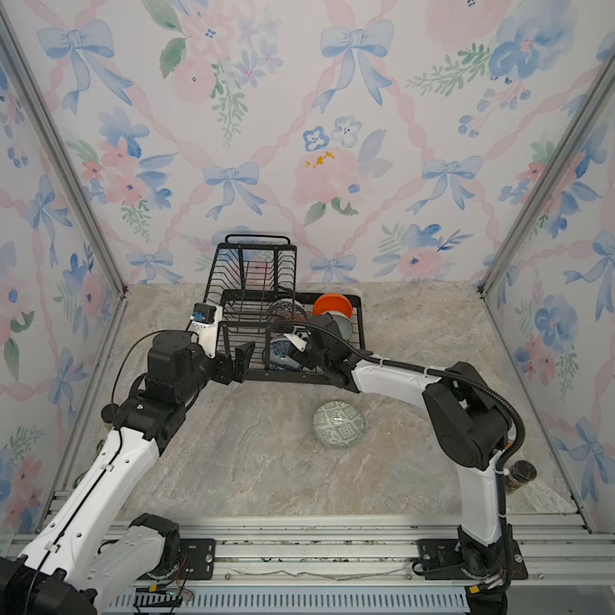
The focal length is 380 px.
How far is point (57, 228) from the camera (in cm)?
92.6
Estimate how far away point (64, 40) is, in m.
0.753
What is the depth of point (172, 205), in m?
1.041
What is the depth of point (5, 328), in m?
0.749
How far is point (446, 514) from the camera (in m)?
0.817
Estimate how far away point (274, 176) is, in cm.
98.1
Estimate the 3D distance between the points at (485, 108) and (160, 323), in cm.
98.6
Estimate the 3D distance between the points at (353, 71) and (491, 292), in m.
0.812
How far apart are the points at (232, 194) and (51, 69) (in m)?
0.450
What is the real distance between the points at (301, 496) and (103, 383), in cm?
59.4
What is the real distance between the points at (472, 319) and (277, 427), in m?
0.684
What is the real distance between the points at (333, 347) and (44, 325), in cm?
65.6
